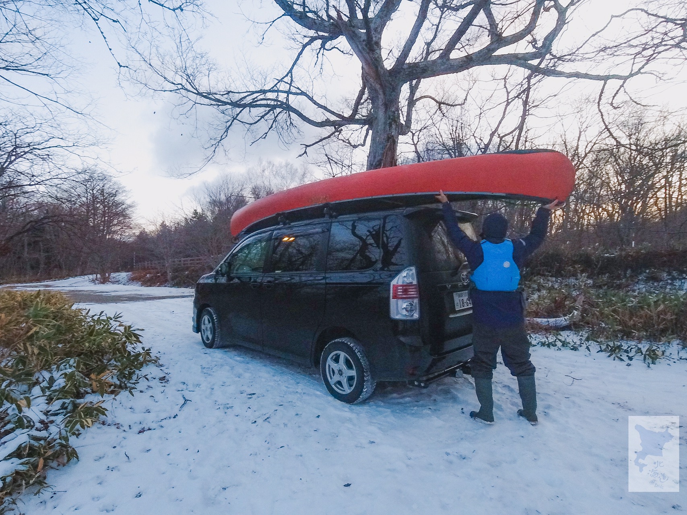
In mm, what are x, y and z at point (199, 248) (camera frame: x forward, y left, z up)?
(17482, 6826, 420)

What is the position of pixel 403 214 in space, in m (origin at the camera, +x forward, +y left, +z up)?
(3.23, -0.52, 0.37)

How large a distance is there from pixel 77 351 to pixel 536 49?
30.4 ft

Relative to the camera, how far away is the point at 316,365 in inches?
148

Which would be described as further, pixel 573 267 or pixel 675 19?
pixel 573 267

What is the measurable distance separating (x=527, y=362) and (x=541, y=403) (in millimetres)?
706

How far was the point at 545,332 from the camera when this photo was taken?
587 centimetres

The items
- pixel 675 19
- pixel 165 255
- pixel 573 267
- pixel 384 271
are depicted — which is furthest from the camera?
pixel 165 255

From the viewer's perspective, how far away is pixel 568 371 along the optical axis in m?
4.30

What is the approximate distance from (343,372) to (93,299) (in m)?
11.3

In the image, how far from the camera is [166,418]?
319 centimetres

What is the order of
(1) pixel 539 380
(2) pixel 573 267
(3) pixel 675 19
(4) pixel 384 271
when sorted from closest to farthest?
(4) pixel 384 271, (1) pixel 539 380, (3) pixel 675 19, (2) pixel 573 267

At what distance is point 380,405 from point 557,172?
252 centimetres

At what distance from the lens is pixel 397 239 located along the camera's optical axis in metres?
3.19

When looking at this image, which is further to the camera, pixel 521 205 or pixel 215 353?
pixel 215 353

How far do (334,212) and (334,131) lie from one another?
7.44 m

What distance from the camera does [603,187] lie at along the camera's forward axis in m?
12.0

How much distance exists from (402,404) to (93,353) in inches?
127

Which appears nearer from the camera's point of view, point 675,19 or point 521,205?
point 521,205

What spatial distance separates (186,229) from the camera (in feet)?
64.3

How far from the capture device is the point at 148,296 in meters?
12.4

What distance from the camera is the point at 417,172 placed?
11.5 ft

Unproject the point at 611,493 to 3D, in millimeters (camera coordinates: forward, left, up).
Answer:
(2187, -1539, -1355)
